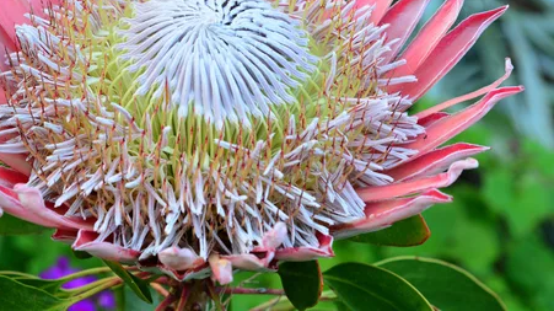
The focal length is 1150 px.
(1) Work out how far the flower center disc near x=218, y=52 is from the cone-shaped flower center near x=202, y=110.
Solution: 20 millimetres
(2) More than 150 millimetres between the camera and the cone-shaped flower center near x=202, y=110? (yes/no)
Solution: yes
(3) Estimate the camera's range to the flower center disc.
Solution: 350 millimetres
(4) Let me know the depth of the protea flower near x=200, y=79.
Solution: 344 millimetres
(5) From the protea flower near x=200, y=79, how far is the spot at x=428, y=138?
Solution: 69 millimetres
